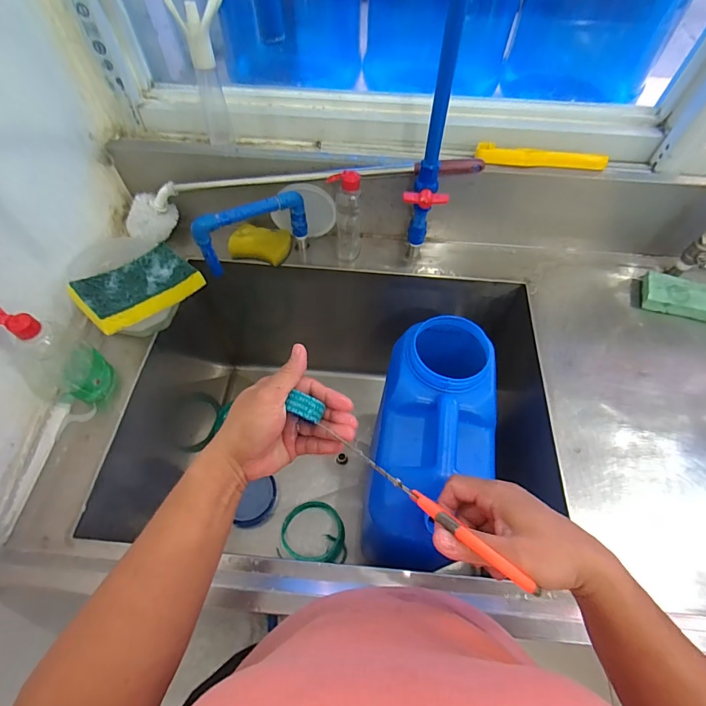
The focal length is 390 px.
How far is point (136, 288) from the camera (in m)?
0.540
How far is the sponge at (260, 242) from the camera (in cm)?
71.3
